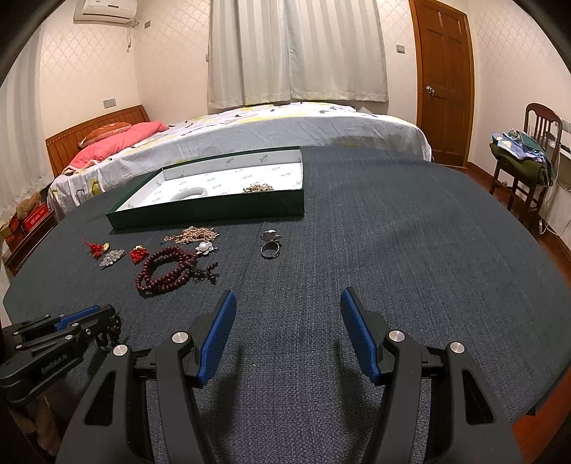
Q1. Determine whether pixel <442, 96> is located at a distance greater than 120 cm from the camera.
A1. yes

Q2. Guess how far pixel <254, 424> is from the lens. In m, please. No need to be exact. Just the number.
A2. 0.09

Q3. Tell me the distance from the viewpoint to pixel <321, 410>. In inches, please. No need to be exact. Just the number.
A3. 4

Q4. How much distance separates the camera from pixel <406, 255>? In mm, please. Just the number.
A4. 195

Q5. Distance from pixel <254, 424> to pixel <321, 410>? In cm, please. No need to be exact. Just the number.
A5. 4

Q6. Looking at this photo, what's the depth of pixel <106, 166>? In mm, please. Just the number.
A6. 698

